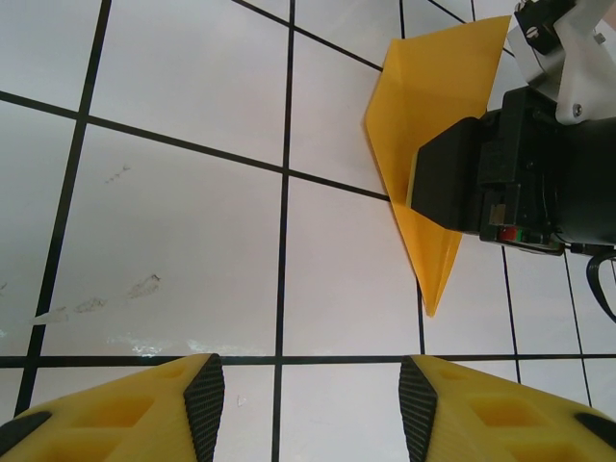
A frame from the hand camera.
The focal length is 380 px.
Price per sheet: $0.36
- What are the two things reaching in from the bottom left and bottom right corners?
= Yellow and black gripper fingers
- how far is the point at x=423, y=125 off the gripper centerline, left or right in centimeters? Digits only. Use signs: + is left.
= -7.8
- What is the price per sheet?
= The price per sheet is $0.36.
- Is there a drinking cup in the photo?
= No, there is no drinking cup in the photo.
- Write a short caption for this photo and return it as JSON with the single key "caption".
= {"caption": "A flat orange-yellow piece beside a black device over a white surface with dark grid lines"}
